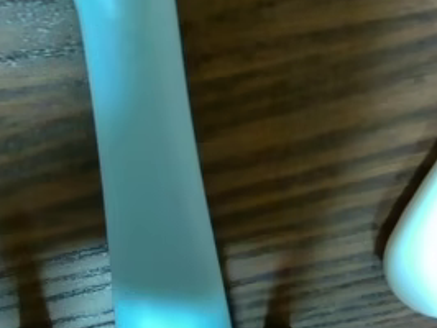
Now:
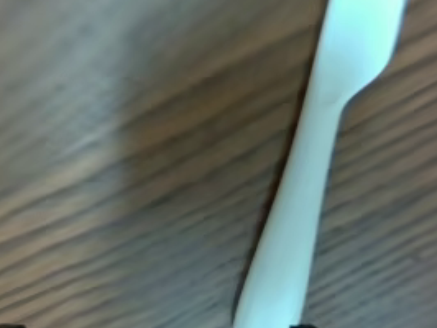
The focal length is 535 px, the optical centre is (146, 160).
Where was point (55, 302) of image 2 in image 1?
out of view
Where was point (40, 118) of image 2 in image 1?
out of view
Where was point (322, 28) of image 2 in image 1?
out of view
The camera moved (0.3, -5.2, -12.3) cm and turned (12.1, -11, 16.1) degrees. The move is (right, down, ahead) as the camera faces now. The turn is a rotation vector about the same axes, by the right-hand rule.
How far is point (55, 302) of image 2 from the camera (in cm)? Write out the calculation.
In image 1: out of view, so can't triangulate
Depth ≈ 19.9 cm
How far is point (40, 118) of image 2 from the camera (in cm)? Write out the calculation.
In image 1: out of view, so can't triangulate
Depth ≈ 18.1 cm
